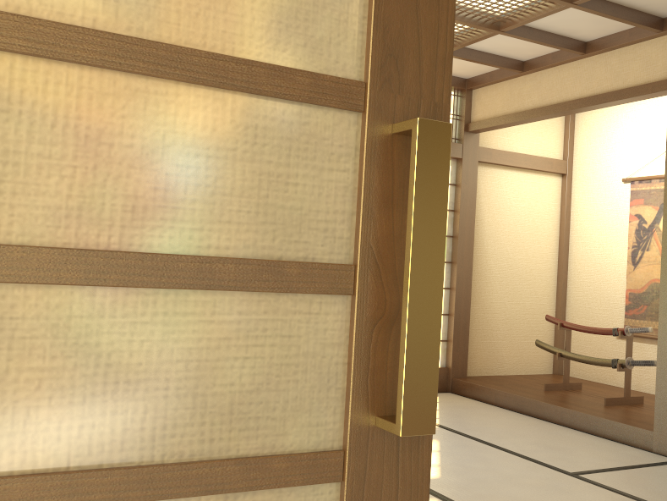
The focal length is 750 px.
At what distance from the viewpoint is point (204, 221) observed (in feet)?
2.19

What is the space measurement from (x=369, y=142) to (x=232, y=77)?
0.48ft

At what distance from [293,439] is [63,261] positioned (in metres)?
0.27

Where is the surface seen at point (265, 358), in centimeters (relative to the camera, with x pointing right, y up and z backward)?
(-6, -10, -70)

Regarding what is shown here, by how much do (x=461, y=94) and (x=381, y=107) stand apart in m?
6.70

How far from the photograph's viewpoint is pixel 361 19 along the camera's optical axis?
2.42 ft

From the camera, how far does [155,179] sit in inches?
25.5

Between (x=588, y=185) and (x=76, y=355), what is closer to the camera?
(x=76, y=355)

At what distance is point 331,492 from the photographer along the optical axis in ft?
2.40

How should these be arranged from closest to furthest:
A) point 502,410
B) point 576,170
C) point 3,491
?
point 3,491 < point 502,410 < point 576,170

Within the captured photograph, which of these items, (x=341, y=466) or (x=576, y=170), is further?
(x=576, y=170)

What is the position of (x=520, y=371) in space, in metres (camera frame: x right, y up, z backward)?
(1.90, -1.22, -7.57)

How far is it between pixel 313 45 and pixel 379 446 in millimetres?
395

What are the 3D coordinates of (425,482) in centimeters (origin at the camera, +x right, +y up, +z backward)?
(9, -24, -77)

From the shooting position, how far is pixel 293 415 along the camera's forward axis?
28.0 inches

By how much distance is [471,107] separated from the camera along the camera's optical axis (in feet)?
23.5

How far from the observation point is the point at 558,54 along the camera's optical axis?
19.8 ft

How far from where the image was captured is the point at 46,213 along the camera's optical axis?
0.61 metres

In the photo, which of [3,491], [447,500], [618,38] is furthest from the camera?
[618,38]

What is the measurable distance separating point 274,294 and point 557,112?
19.0 feet

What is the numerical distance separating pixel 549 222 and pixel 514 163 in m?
0.78

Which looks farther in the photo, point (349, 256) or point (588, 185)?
point (588, 185)

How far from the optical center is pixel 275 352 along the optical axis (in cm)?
70
